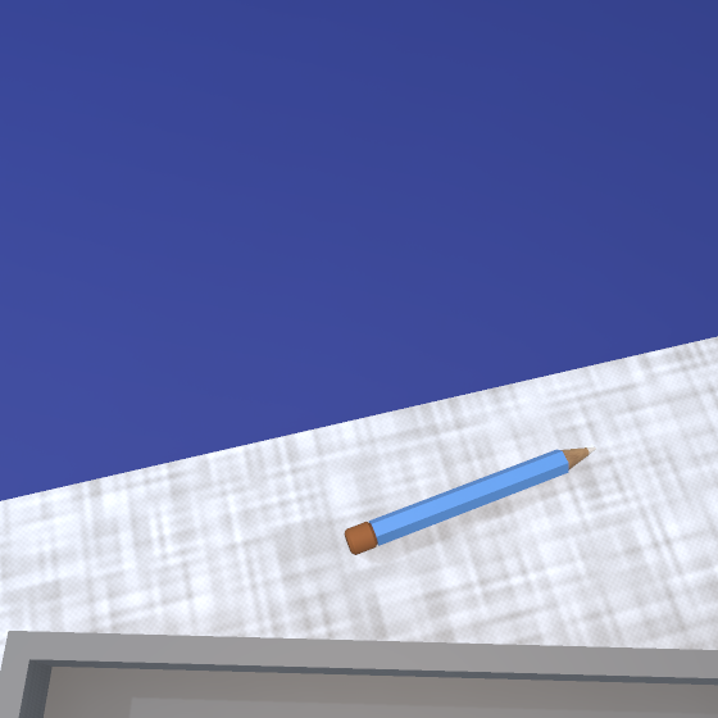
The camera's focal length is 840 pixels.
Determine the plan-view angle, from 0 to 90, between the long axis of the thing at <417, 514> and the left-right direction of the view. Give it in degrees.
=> 21
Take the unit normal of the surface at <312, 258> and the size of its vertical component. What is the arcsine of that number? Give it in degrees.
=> 90
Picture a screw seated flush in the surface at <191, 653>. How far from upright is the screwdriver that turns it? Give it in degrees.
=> 0
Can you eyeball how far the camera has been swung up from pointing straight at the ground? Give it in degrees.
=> 26
